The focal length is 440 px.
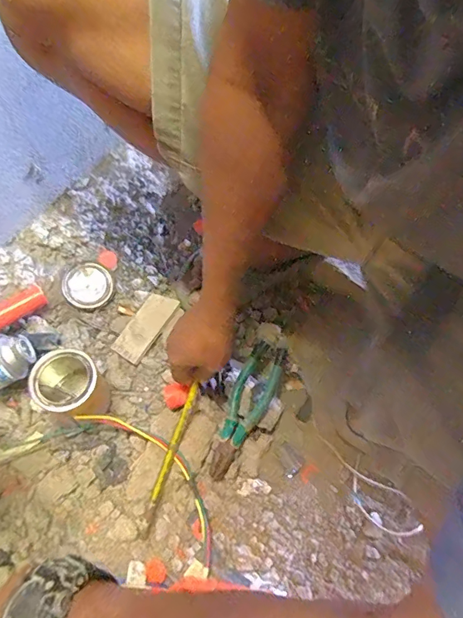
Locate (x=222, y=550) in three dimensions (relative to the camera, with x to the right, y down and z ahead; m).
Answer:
(-0.011, 0.316, 0.581)

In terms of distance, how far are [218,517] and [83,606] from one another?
14.46 inches

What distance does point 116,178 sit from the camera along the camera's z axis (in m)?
0.731

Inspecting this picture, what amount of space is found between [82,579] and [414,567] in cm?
49.1

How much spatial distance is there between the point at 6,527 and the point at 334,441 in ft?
1.515

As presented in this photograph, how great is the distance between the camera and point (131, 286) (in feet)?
2.380

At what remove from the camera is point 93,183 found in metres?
0.717

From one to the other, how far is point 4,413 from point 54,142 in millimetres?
395

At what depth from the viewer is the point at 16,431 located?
647 millimetres

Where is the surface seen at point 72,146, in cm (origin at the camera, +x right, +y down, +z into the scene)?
(-23.6, -24.2, 66.4)

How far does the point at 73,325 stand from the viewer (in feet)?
2.298

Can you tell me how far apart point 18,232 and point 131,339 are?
23.2cm

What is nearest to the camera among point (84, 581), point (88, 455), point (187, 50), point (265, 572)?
point (84, 581)

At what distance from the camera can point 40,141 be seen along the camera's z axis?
0.614m

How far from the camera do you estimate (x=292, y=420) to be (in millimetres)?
663

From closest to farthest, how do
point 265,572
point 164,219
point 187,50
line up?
point 187,50 → point 265,572 → point 164,219

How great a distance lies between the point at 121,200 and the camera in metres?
0.740

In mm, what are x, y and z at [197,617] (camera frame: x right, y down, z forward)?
(-15, 141, 204)

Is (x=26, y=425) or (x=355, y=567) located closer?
(x=355, y=567)

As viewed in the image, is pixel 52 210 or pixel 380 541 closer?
pixel 380 541

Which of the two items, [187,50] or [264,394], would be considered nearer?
[187,50]

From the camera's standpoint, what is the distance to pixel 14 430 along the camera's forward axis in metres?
0.647

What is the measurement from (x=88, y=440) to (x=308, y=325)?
14.49 inches
